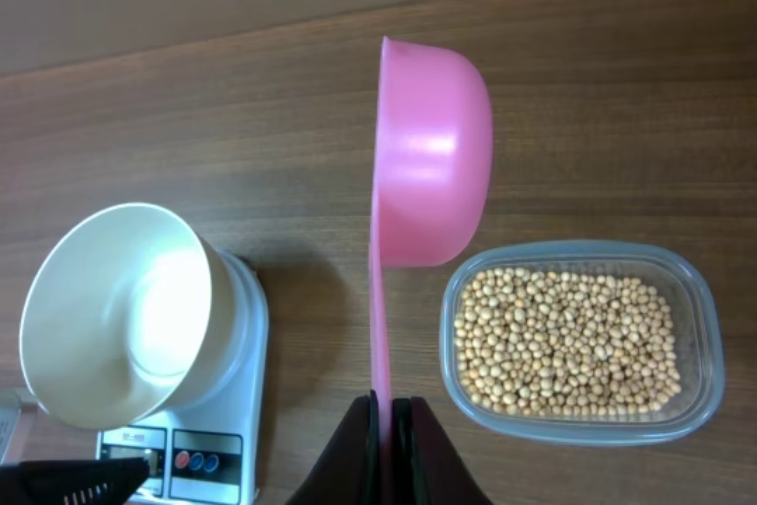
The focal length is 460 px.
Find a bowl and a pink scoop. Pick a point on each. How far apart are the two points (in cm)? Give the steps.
Bowl: at (579, 257), depth ~ 29.0 cm
Pink scoop: at (435, 125), depth ~ 11.4 cm
Offset in the image plane ~ 11.5 cm
Depth offset = 29.0 - 11.4 = 17.6 cm
Distance = sqrt(offset in the image plane**2 + depth offset**2) = sqrt(11.5**2 + 17.6**2) = 21.0 cm
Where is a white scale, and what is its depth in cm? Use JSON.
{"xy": [195, 441], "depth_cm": 37.2}
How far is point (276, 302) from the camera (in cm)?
41.1
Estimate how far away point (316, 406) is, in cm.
37.6
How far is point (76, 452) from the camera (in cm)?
42.2
